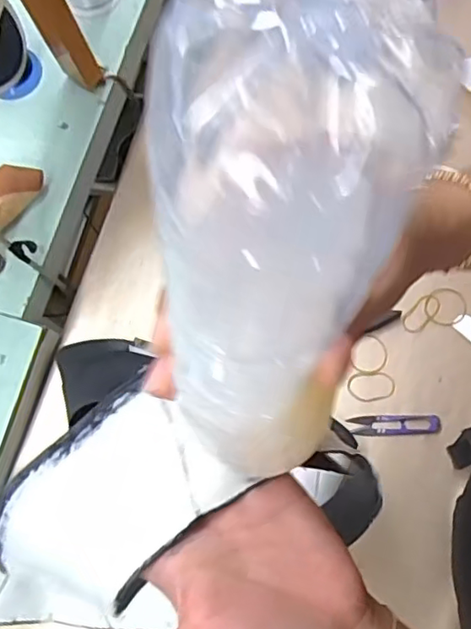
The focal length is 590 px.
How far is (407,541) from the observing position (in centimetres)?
58.4

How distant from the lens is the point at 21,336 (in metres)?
0.69

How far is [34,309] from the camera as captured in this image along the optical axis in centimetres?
73.7

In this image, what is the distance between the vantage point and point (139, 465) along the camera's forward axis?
26.9 cm

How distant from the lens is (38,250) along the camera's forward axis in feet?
2.36

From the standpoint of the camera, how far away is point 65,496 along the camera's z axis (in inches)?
10.53

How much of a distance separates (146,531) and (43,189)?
58.1cm

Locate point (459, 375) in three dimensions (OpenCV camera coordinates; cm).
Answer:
(25.6, 7.5, 64.1)

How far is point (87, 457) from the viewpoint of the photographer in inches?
10.89

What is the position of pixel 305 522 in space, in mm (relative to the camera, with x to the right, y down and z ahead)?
(32, 96, 253)

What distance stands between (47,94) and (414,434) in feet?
1.96

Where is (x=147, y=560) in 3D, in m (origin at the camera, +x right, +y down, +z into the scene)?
(-0.037, 0.106, 0.241)

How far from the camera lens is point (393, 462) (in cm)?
61.3

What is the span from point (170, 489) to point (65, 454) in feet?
0.18

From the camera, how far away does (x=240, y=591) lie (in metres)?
0.23
